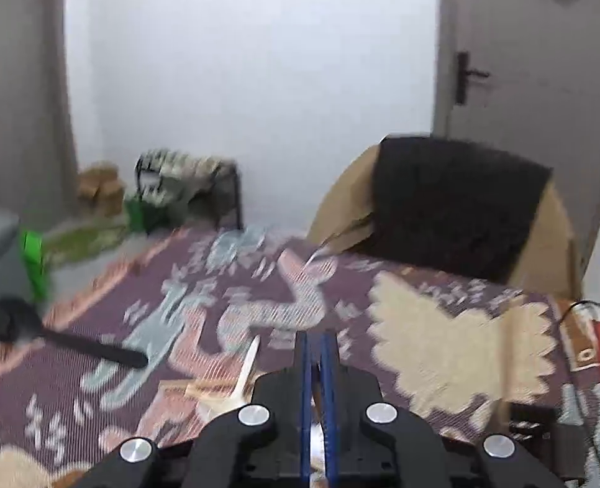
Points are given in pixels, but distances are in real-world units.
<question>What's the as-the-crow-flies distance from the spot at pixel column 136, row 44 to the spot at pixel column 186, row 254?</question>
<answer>6.7 ft</answer>
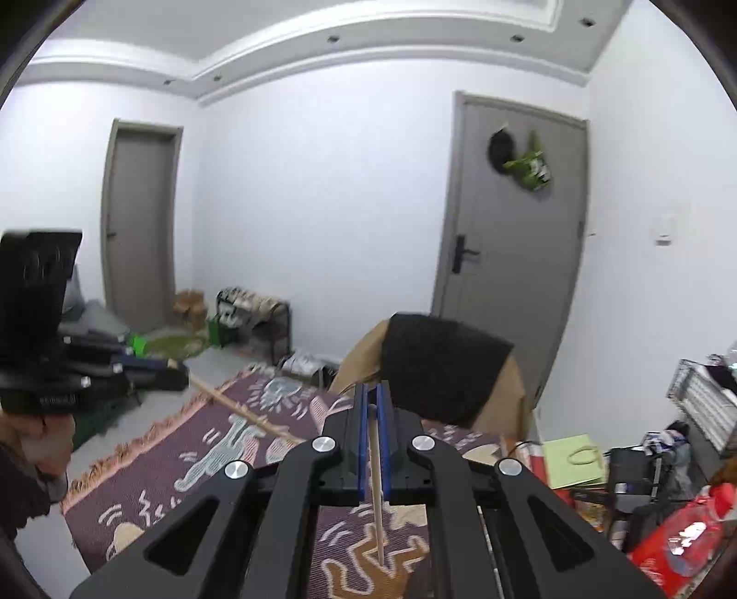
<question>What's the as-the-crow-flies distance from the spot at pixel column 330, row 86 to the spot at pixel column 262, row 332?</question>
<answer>6.2 ft</answer>
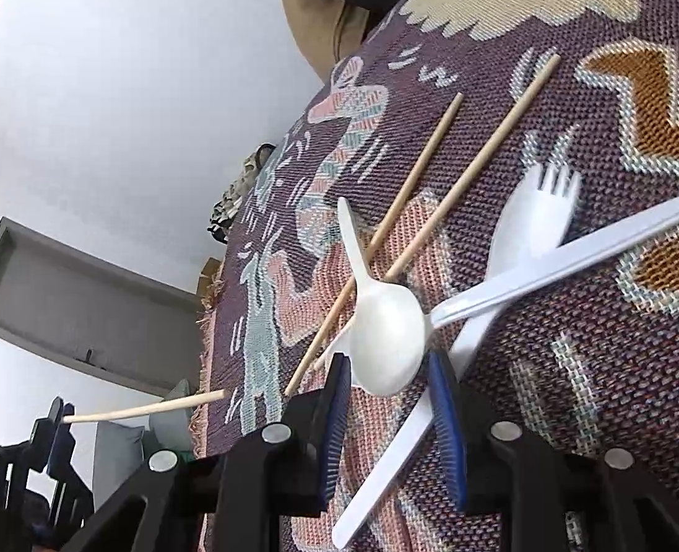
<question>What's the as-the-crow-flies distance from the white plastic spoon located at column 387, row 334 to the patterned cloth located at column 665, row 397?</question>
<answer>0.3 ft</answer>
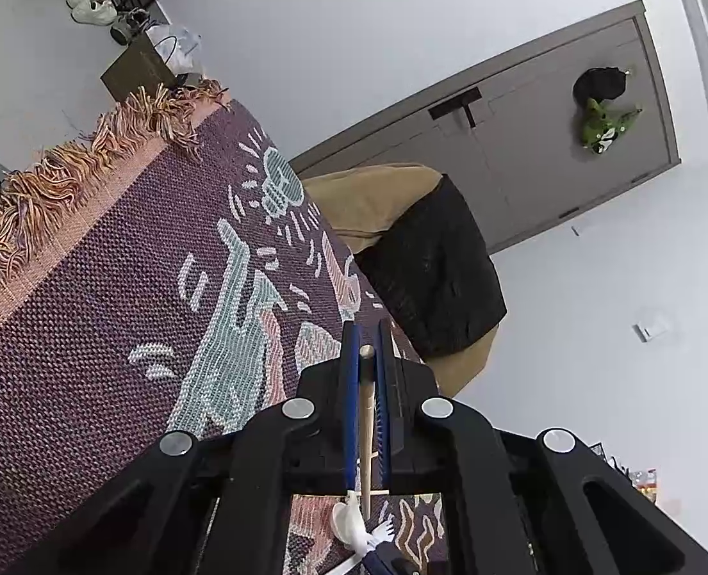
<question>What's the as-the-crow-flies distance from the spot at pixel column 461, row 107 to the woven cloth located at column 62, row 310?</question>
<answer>5.4 ft</answer>
